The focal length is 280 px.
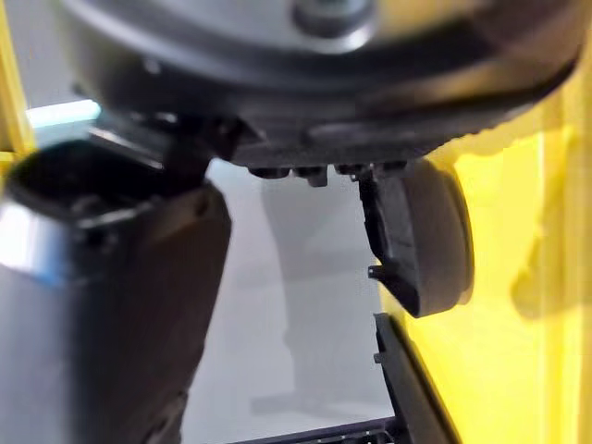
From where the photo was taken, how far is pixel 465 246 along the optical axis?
8.19 inches

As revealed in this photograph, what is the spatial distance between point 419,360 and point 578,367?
0.894 ft

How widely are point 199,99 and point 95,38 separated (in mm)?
16

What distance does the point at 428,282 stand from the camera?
0.687ft

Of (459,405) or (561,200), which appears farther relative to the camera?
(459,405)

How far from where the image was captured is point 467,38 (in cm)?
4.4

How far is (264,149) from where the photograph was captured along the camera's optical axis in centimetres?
7.2

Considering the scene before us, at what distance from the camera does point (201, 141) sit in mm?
54

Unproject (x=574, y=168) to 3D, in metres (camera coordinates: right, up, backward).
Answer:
(0.114, 0.026, -0.115)

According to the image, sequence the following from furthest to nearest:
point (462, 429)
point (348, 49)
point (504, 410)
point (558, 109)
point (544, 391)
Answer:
point (462, 429) → point (504, 410) → point (544, 391) → point (558, 109) → point (348, 49)

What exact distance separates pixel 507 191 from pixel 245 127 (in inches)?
6.61

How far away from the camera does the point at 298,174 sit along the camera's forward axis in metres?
0.107

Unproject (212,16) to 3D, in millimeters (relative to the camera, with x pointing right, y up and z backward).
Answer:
(-13, 31, -40)

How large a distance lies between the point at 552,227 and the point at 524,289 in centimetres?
4.5

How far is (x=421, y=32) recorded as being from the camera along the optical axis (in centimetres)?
4.3

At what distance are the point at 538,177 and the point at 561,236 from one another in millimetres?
30

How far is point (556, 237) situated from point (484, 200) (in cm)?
5.9

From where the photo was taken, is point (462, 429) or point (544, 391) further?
point (462, 429)

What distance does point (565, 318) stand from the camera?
0.438ft

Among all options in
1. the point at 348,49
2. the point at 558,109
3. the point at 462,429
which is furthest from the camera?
the point at 462,429

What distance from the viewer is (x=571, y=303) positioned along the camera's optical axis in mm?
129

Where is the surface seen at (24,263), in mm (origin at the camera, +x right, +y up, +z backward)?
(-37, -4, -36)
